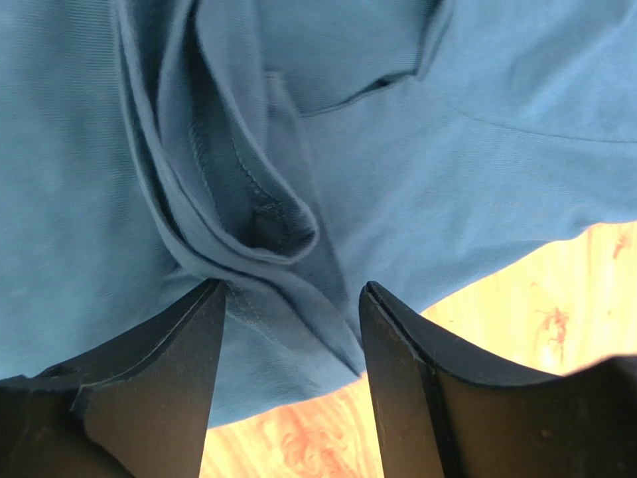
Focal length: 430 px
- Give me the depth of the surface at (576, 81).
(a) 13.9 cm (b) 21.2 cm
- b
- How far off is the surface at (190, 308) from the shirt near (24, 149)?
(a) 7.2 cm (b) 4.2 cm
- a
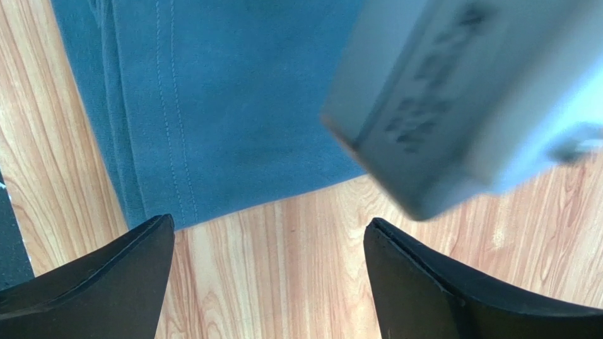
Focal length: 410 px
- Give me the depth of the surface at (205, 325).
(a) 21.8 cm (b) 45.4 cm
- a
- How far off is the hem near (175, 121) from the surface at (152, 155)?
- 1.7 cm
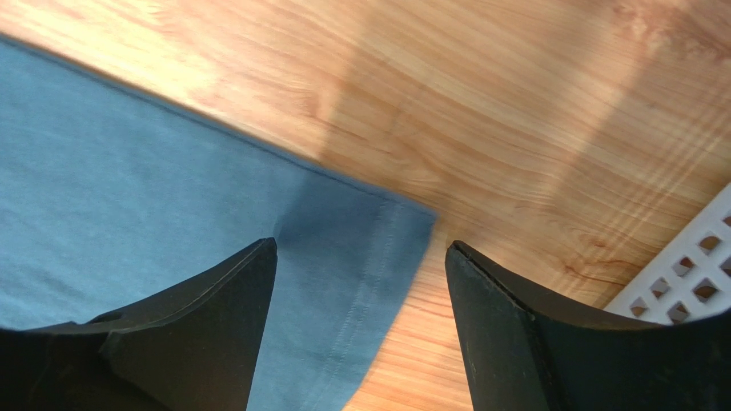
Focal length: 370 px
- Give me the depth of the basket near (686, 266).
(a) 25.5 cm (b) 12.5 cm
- b
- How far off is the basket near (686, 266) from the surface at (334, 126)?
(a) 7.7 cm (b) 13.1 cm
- b
